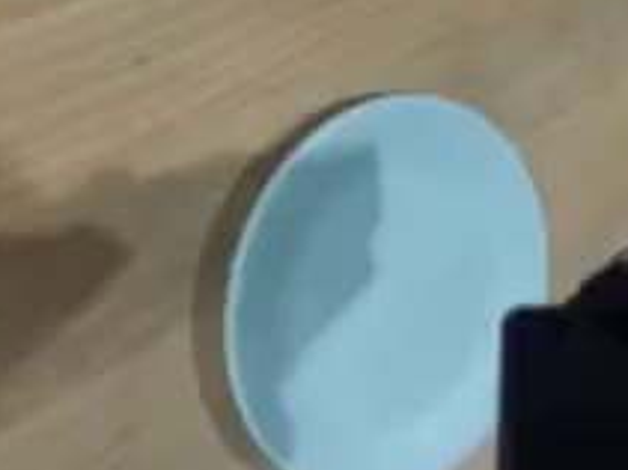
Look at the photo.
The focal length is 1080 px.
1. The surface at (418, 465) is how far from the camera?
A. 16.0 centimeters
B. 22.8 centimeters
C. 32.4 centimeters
C.
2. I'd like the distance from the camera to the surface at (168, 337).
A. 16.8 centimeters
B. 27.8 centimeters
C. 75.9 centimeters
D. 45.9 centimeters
B.
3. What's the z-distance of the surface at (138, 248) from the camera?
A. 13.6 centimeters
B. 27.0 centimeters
B.
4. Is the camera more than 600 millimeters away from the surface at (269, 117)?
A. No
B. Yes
A.
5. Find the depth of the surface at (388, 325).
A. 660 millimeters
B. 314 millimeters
B.
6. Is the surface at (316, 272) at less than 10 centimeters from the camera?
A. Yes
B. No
B.
